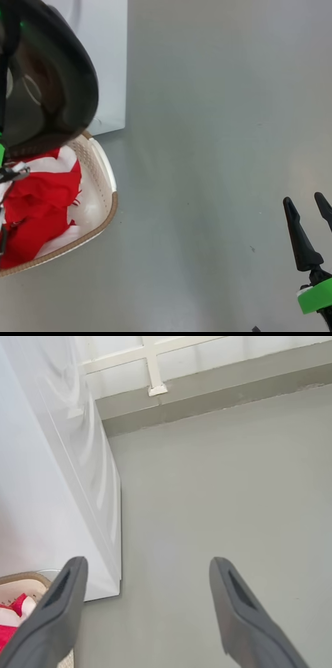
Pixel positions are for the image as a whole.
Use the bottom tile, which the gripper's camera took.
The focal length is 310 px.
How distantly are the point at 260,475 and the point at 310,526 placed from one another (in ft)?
0.706

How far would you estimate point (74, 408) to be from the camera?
561 millimetres

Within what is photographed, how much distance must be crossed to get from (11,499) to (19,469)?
0.175 ft

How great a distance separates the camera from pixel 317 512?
0.673m

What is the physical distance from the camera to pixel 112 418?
3.875ft

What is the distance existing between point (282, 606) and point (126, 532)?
38.6 cm

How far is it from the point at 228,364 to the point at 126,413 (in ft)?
1.550

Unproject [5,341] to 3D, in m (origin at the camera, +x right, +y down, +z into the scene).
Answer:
(-0.168, -0.169, 0.331)

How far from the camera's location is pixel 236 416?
43.86 inches

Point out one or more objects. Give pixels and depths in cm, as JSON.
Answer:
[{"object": "washing machine", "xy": [32, 479], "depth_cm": 41.2}, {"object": "raised kerb", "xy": [240, 391], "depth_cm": 117.9}]

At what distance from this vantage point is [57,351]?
51.1cm

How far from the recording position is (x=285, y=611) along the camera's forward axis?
51.0cm

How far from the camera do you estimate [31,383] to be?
381 mm

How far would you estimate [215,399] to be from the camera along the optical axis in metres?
1.194

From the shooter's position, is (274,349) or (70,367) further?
(274,349)

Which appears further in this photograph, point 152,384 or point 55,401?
point 152,384

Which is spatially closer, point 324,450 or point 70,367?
point 70,367

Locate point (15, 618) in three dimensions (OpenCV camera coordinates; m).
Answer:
(-0.241, 0.184, 0.461)
